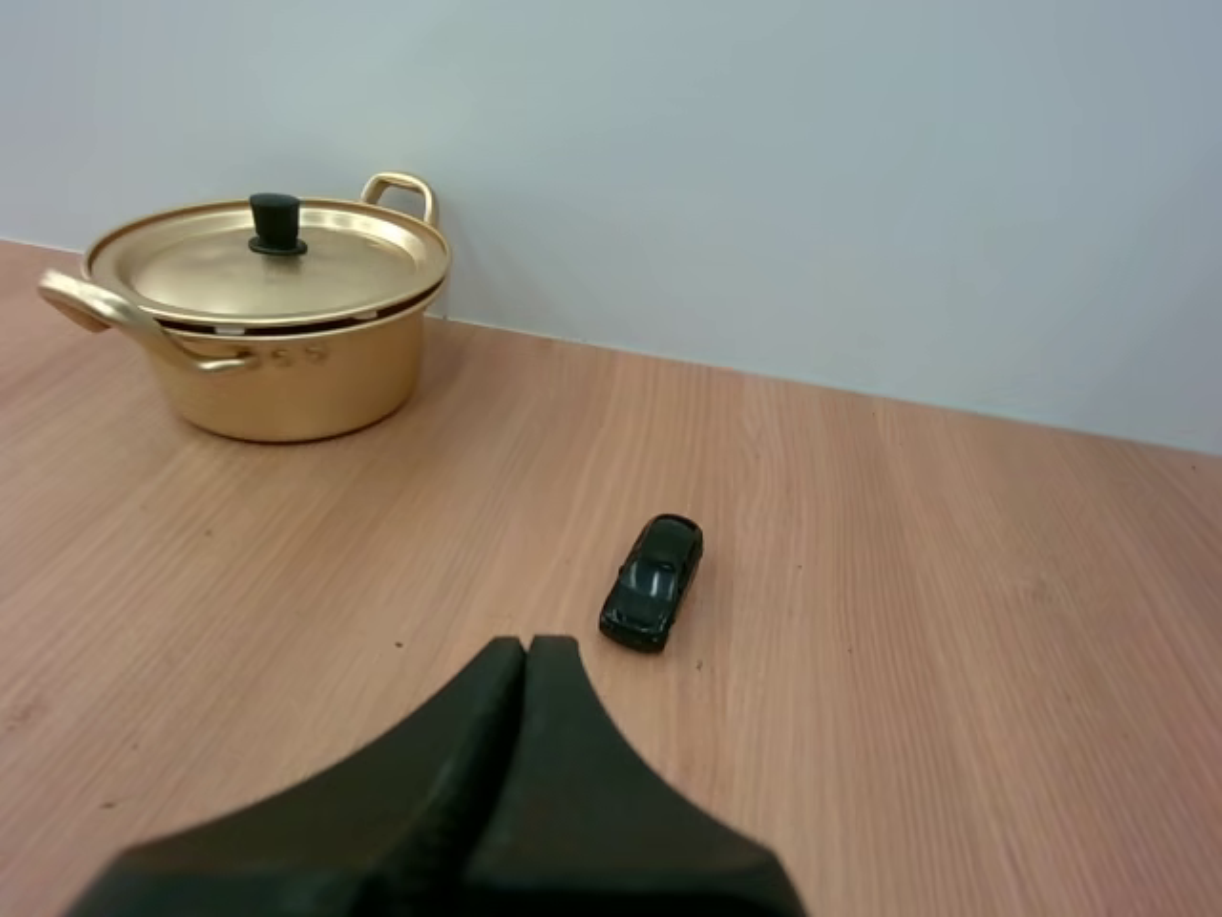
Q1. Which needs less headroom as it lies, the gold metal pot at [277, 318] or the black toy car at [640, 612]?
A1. black toy car

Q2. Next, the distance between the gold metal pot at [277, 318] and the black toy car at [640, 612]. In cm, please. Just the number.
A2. 19.5

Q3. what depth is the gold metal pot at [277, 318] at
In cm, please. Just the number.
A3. 31.1

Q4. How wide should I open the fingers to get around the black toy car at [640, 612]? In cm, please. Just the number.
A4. 2.6

